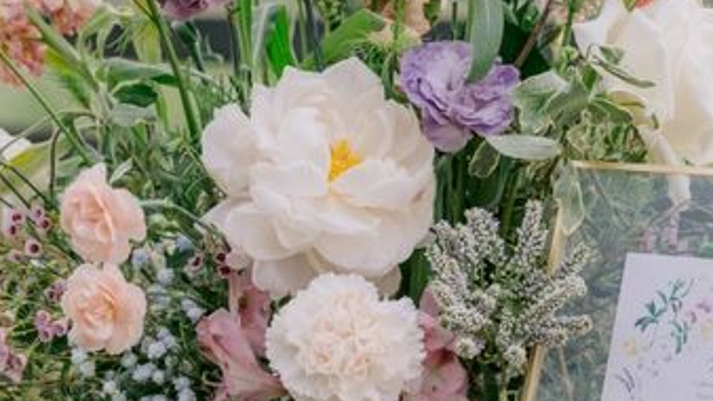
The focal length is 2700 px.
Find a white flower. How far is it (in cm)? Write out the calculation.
Pixel: (319, 178)
Endpoints: (212, 176), (433, 178)
Apparent size = sqrt((433 - 212)^2 + (178 - 176)^2) = 221 px
True size: about 11.5 cm
Depth = focal length * true size / apparent size = 2700 * 11.5 / 221 = 140.5 cm
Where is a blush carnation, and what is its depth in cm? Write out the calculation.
Pixel: (344, 347)
Endpoints: (266, 340), (422, 355)
Apparent size = sqrt((422 - 266)^2 + (355 - 340)^2) = 157 px
True size: about 7.9 cm
Depth = focal length * true size / apparent size = 2700 * 7.9 / 157 = 135.9 cm
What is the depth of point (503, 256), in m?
1.413
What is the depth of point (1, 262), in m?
1.482
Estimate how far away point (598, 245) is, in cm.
143.0
